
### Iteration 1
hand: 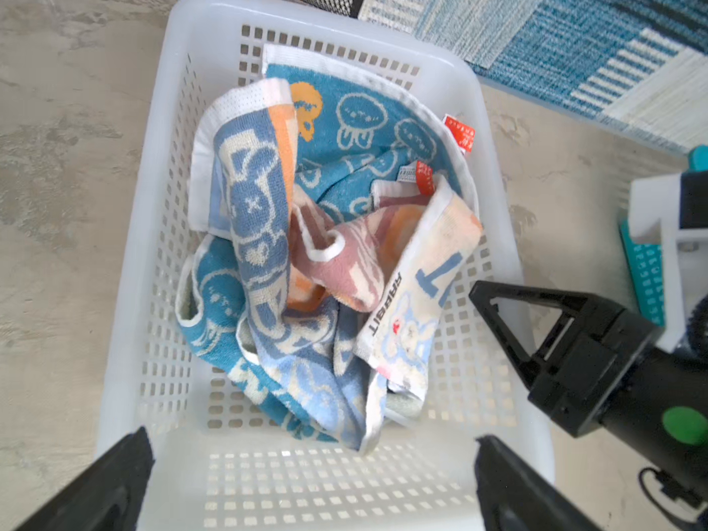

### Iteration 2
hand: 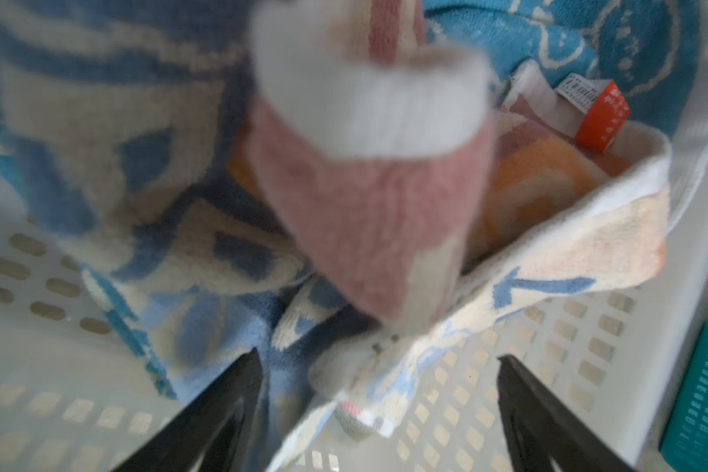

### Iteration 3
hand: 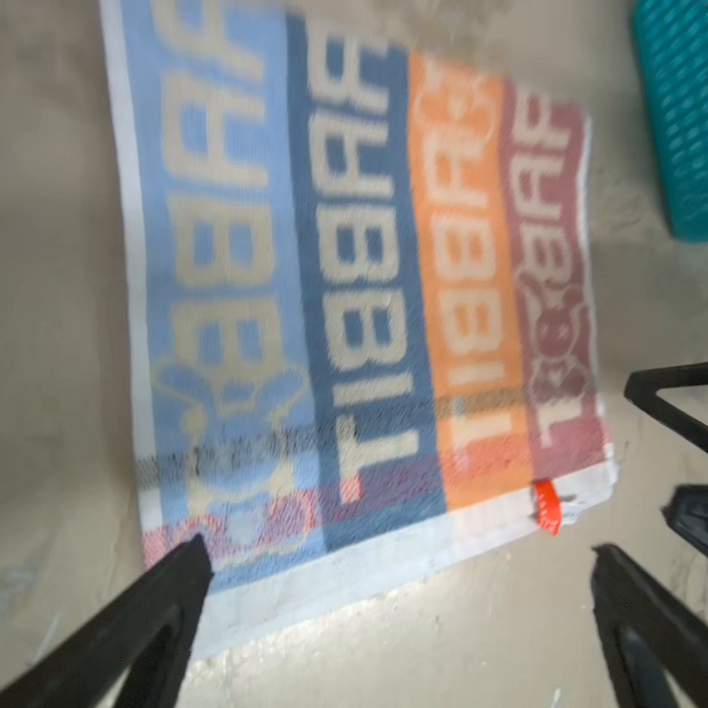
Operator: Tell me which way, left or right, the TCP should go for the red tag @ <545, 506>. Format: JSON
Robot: {"answer": "right"}
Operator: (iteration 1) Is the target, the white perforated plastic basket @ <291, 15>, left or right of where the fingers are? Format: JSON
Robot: {"answer": "left"}
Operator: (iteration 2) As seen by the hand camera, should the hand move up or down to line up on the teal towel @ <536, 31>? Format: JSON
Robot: {"answer": "up"}
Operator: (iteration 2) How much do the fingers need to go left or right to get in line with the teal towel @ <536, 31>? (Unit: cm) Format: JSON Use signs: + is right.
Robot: {"right_cm": 7.3}
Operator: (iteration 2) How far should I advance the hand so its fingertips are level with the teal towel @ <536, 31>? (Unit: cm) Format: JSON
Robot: {"answer_cm": 8.5}
